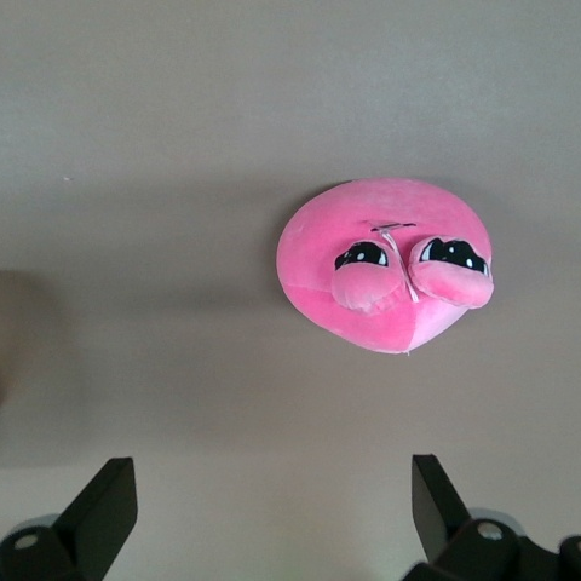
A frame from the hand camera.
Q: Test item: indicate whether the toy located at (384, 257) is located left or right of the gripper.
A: Right
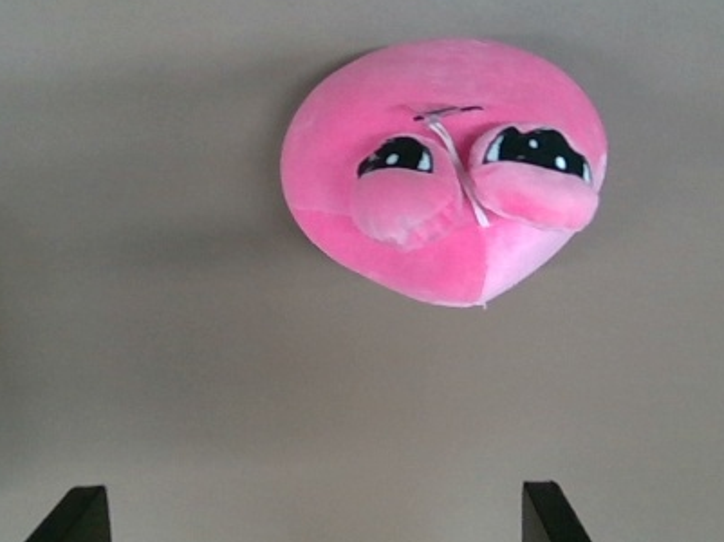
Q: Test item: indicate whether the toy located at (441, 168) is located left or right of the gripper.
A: Right
